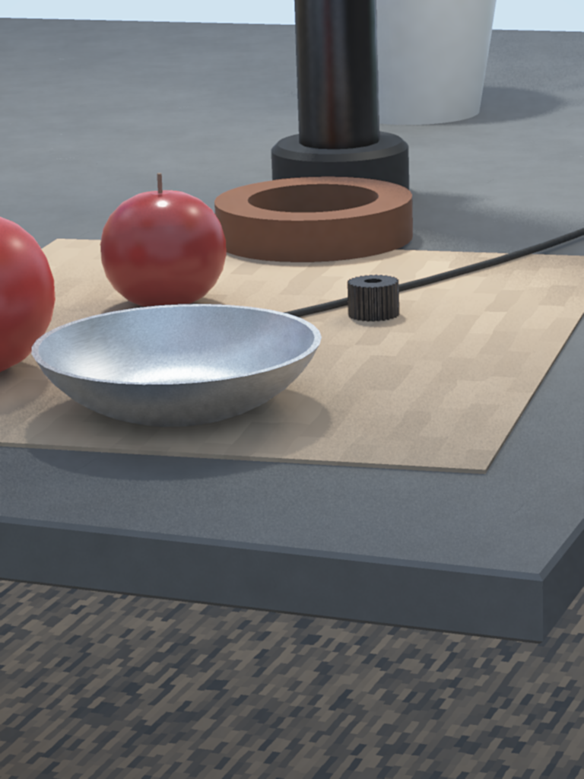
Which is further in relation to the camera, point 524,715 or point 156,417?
point 524,715

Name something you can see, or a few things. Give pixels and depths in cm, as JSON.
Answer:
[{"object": "gear", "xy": [373, 297], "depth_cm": 123.6}, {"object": "bowl", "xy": [177, 357], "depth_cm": 115.3}]

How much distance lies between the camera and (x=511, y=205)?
1.490m

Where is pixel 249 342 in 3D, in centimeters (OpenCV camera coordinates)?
(-2.0, -2.2, 114.8)

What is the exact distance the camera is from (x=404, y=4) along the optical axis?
1710 millimetres

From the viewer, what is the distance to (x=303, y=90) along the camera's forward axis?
1499 mm

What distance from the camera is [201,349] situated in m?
1.155

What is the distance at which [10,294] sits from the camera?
1.134 meters

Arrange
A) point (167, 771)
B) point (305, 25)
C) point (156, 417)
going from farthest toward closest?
point (167, 771) > point (305, 25) > point (156, 417)

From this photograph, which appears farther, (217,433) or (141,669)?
(141,669)

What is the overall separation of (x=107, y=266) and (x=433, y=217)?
27.7 cm

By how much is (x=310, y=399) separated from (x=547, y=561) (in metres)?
0.226

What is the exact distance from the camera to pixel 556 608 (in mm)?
924

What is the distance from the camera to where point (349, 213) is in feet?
4.493

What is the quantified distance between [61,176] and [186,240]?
1.291 feet

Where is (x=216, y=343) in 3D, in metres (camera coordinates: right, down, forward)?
(-0.036, -0.022, 1.155)

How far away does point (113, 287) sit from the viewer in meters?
1.272

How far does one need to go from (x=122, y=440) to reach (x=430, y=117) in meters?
0.734
